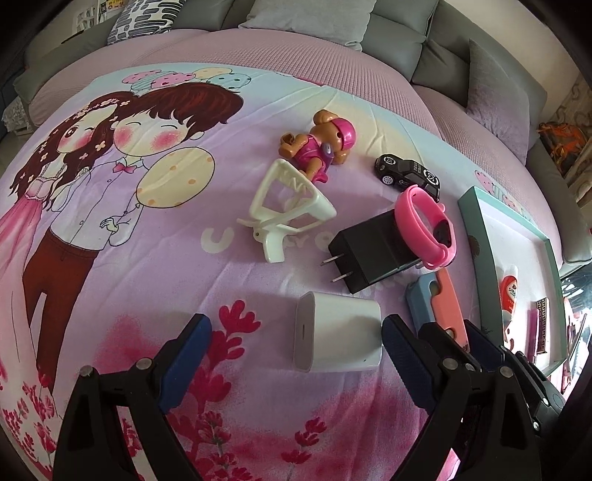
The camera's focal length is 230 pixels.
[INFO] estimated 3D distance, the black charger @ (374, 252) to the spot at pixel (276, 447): 12.7 centimetres
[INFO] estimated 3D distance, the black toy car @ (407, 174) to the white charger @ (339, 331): 15.2 centimetres
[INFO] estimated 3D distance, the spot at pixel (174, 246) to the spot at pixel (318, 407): 12.8 centimetres
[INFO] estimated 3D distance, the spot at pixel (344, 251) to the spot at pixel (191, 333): 9.5 centimetres
